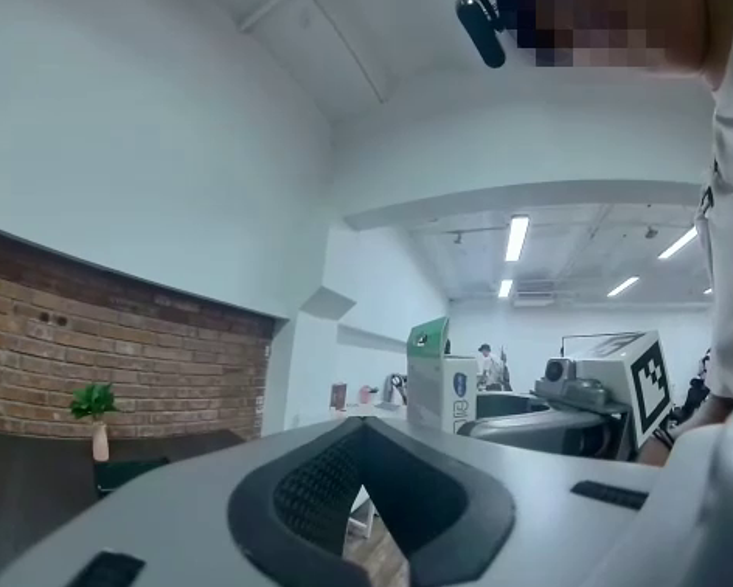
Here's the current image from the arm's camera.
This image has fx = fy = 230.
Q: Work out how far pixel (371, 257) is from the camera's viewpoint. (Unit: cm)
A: 224.3 centimeters
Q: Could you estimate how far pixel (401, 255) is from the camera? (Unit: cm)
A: 296.4 centimeters
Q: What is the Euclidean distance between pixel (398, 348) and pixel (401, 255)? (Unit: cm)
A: 122.1 centimeters
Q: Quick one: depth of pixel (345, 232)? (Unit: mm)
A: 1533 millimeters
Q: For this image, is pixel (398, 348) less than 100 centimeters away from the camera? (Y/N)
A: N
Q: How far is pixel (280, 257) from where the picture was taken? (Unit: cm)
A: 129.0 centimeters
